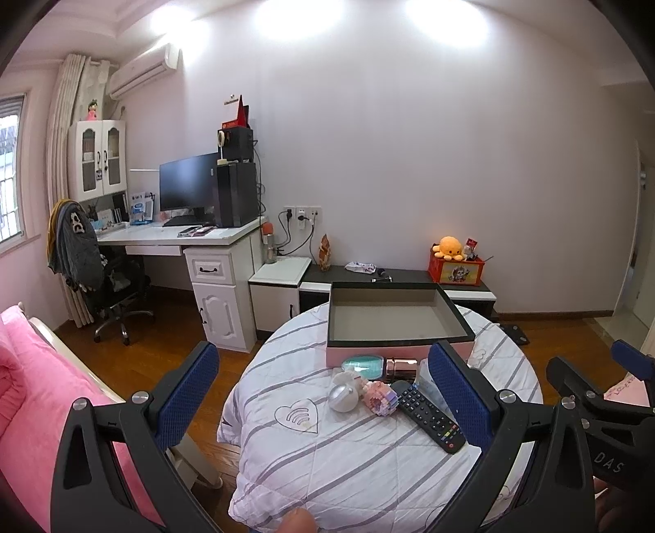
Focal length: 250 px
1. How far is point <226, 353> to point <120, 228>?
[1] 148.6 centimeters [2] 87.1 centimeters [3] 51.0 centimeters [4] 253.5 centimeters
[1]
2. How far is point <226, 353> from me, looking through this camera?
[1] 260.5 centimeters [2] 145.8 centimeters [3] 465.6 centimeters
[2]
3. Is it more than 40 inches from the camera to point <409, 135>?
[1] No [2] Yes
[2]
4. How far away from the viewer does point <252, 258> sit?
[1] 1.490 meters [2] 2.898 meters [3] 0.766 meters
[1]
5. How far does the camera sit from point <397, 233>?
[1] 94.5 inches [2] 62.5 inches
[2]
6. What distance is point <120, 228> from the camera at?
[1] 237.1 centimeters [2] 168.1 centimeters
[2]
